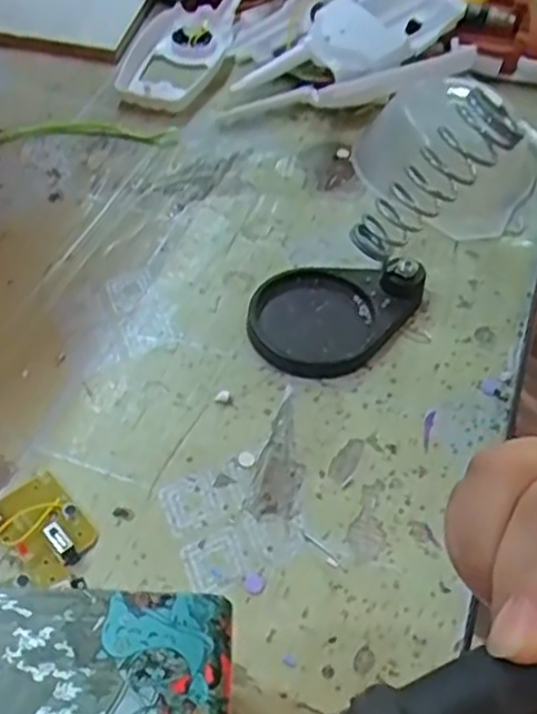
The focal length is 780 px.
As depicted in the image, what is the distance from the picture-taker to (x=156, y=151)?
1.612ft

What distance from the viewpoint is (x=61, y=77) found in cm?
53.0

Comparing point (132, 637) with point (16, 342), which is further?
point (16, 342)

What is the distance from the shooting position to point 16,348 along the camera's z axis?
383mm

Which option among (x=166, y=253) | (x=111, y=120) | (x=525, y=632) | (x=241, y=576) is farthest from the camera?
(x=111, y=120)

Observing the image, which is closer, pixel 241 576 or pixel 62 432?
pixel 241 576

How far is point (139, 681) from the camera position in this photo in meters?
0.198

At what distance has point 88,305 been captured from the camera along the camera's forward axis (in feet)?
1.332

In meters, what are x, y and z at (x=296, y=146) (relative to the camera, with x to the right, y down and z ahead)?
(0.017, -0.134, 0.499)

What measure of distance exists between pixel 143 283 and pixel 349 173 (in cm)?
15.3

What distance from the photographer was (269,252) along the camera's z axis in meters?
0.436

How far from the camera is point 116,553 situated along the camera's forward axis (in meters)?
0.319

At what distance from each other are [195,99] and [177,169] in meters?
0.065

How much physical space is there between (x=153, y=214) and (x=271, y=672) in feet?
0.881

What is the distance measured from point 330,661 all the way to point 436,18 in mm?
426

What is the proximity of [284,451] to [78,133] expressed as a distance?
27.0 centimetres

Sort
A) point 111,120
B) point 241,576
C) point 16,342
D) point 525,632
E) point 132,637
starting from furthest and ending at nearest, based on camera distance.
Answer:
point 111,120, point 16,342, point 241,576, point 132,637, point 525,632

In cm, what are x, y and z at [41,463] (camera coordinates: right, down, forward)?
(-10.1, 4.8, 34.3)

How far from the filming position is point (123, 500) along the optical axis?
335 mm

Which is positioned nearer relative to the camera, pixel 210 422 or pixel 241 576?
pixel 241 576

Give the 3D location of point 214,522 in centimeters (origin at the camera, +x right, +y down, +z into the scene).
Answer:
(-2.3, 7.1, 33.0)

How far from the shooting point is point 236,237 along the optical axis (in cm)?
44.7

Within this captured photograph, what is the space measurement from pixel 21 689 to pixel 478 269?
0.326m
